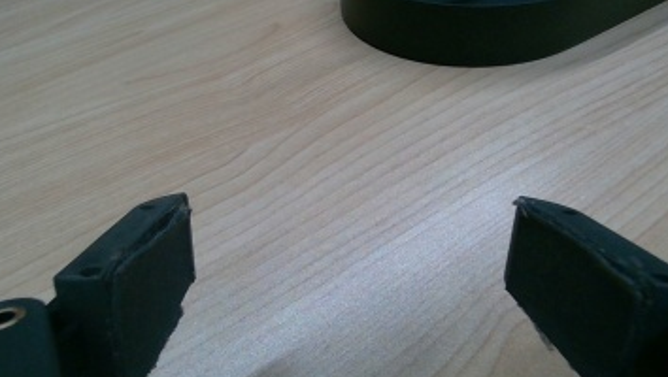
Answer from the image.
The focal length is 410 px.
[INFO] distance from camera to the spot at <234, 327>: 128 millimetres.
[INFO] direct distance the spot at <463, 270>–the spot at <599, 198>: 60 millimetres.
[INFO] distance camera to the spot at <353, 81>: 211 millimetres.
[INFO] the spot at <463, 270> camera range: 138 millimetres.
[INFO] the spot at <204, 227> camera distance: 155 millimetres.
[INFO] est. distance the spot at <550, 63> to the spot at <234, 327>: 193 millimetres.
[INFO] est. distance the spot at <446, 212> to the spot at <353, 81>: 91 millimetres.
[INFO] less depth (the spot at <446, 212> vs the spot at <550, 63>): The spot at <446, 212>.
